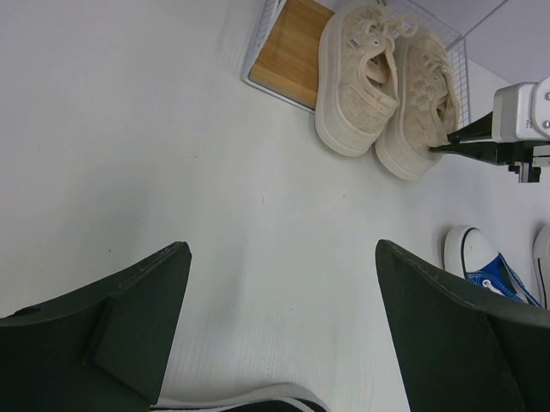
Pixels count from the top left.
Can you tell me the distance from the gripper's fingers to the black-and-white sneaker at (279, 398) (cm)? Roughly is fine. Say it as you would aloud.
=> eighteen centimetres
How far forward is the blue shoe at (473, 259), measured from the fingertips along where the gripper points (cm)? Roughly is fine. Say it as you would aloud.
=> fourteen centimetres
how far forward must the claw go to be level with the white sole at (350, 142)
Report lengths in cm. Roughly is fine. Say it as you would aloud.
=> twenty-three centimetres
